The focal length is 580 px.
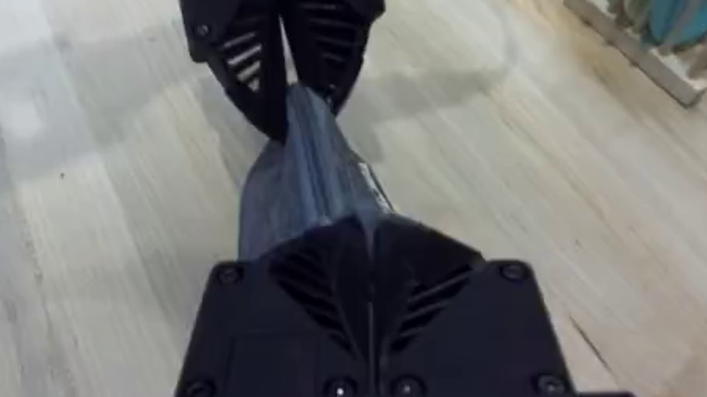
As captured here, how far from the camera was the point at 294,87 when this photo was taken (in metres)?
0.265

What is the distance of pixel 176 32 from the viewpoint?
398mm

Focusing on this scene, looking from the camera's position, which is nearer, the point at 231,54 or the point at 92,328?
the point at 231,54

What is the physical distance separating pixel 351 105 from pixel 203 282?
0.147 m

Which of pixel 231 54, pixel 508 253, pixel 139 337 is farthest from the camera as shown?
pixel 508 253

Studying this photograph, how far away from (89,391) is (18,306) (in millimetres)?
59

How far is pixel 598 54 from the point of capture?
0.413m

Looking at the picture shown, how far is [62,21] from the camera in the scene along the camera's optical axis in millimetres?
397

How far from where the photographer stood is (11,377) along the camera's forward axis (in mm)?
267

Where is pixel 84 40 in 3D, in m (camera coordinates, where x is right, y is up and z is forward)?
(-0.179, 0.106, 0.388)

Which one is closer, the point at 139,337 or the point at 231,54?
the point at 231,54

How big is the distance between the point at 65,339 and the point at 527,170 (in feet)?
0.874

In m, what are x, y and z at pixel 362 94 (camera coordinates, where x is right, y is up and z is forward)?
(0.006, 0.069, 0.378)

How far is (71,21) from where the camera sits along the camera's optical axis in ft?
1.305

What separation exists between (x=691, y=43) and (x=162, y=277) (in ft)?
1.261

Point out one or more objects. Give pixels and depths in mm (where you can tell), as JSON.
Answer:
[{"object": "rack", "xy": [671, 75], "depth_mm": 389}, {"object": "bag", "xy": [306, 171]}]

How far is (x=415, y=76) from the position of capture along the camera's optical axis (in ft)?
1.276

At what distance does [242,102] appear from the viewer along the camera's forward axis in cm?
26.0
